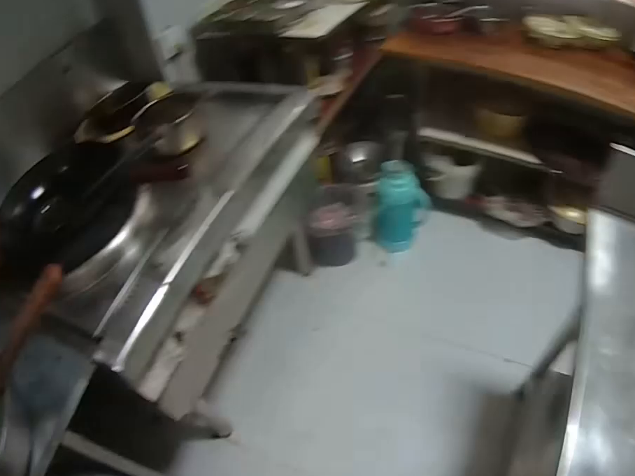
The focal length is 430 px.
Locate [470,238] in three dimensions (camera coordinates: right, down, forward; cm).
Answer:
(63.8, -1.1, 173.2)

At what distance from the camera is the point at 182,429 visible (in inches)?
48.75

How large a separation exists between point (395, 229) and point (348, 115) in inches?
24.53

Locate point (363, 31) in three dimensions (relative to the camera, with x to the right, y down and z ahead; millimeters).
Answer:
(182, -945, 1790)

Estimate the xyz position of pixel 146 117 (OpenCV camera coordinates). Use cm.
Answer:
(-45.7, -33.4, 105.8)

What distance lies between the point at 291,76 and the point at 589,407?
120.0 centimetres

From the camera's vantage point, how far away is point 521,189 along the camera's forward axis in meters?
1.611

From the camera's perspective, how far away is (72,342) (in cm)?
70.2

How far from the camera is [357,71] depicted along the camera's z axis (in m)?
1.740

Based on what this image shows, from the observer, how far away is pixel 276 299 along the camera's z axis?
1.634 meters

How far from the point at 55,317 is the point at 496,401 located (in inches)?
47.64

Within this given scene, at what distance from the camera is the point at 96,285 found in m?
0.847

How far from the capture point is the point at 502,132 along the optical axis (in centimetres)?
152.2

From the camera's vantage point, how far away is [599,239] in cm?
66.6

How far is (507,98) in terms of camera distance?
1464 millimetres

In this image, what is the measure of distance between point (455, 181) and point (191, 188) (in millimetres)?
1067

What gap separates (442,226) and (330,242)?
1.598ft
